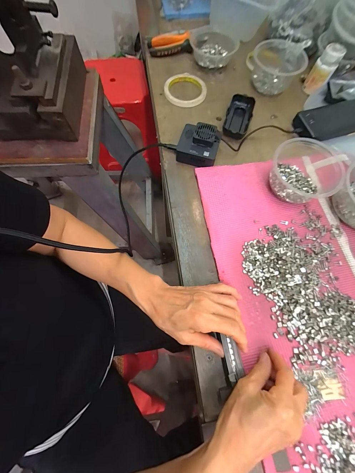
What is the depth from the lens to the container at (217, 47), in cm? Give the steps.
Edges: (190, 43), (239, 43)
Physical size across the line of sight ≈ 12.3 cm
Apparent size = 239 - 190 = 49 px
Focal length ≈ 200 px
Depth = focal length · physical size / apparent size = 200 · 12.3 / 49 = 50.2 cm
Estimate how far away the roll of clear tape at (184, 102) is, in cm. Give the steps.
Edges: (163, 90), (207, 90)
Physical size across the line of sight ≈ 10.2 cm
Apparent size = 207 - 163 = 44 px
Depth = focal length · physical size / apparent size = 200 · 10.2 / 44 = 46.4 cm
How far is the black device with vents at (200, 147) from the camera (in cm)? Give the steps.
Edges: (199, 122), (198, 167)
Physical size across the line of sight ≈ 8.9 cm
Apparent size = √((199 - 198)² + (167 - 122)²) = 45 px
Depth = focal length · physical size / apparent size = 200 · 8.9 / 45 = 39.6 cm
